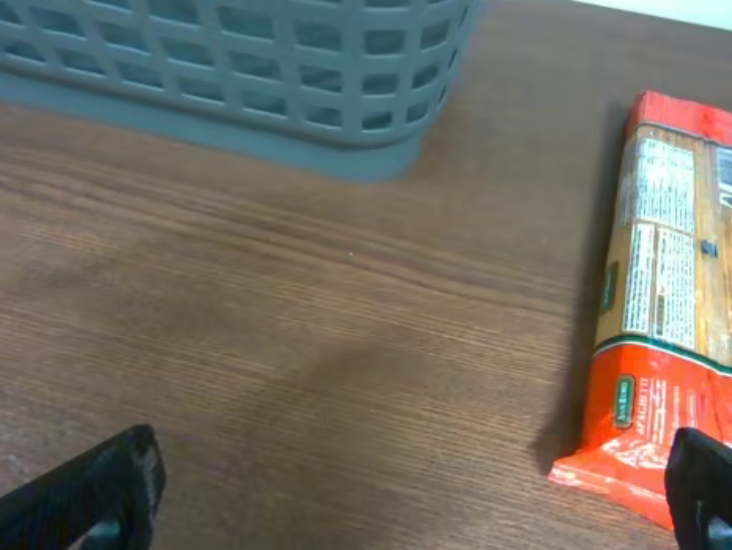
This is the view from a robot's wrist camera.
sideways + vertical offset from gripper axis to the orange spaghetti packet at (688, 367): It's 12 cm right and 6 cm down.
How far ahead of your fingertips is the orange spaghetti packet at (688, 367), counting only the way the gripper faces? Roughly 11 cm.
